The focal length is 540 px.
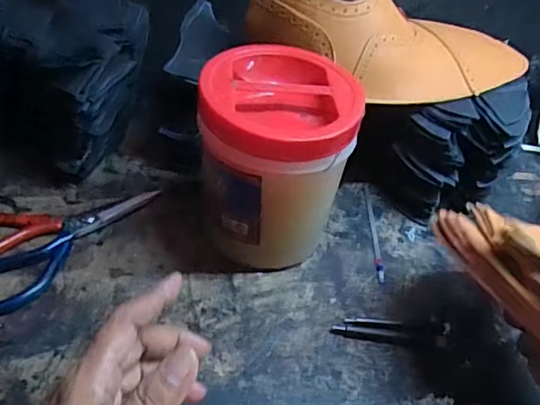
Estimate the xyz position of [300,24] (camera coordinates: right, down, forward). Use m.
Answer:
(0.026, -0.152, 0.458)

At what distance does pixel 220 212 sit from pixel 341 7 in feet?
0.661

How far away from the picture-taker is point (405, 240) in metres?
0.497

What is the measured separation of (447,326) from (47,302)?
305 millimetres

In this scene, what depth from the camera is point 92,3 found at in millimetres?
549

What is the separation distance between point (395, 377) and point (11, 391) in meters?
0.259

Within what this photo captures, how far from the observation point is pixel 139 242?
0.453 metres

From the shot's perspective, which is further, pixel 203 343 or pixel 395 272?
pixel 395 272

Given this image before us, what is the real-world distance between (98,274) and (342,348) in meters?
0.198

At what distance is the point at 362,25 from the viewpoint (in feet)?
1.504

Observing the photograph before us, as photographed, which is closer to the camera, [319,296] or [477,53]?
[319,296]

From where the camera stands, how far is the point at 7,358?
360mm

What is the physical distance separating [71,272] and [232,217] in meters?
0.134

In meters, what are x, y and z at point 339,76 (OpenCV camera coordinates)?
(0.053, -0.097, 0.411)

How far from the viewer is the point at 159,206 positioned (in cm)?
48.6

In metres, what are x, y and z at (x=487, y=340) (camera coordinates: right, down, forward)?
(0.168, 0.107, 0.412)

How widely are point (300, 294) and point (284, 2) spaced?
9.66 inches

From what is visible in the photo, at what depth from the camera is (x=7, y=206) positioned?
46.9 centimetres

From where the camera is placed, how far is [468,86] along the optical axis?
505 mm

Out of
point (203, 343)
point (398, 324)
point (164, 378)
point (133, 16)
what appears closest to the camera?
point (164, 378)

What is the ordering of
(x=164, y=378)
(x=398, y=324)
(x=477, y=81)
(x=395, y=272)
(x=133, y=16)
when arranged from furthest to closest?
(x=133, y=16) > (x=477, y=81) > (x=395, y=272) > (x=398, y=324) > (x=164, y=378)

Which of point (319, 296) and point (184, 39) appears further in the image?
point (184, 39)

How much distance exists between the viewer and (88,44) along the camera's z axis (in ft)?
1.511
